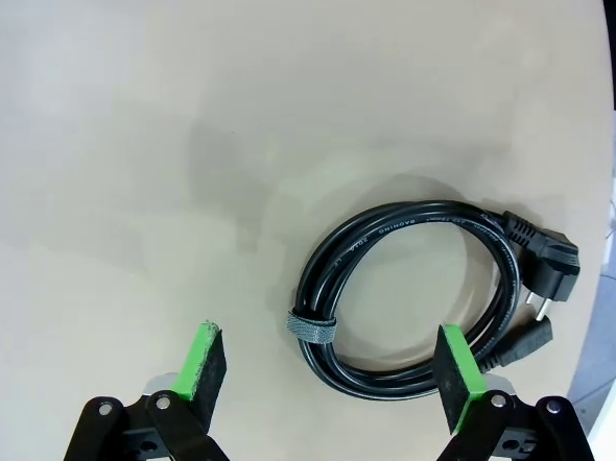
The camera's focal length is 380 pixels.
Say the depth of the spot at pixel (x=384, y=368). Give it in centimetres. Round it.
The camera is 21 centimetres from the spot at pixel (x=384, y=368).
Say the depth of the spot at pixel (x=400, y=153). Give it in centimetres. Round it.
The camera is 17 centimetres from the spot at pixel (x=400, y=153).
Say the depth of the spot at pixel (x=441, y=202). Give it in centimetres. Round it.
The camera is 17 centimetres from the spot at pixel (x=441, y=202).
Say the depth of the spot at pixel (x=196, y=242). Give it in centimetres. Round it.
The camera is 17 centimetres from the spot at pixel (x=196, y=242).
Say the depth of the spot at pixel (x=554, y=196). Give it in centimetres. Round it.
The camera is 19 centimetres from the spot at pixel (x=554, y=196).
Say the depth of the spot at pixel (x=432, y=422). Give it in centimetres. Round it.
The camera is 24 centimetres from the spot at pixel (x=432, y=422).
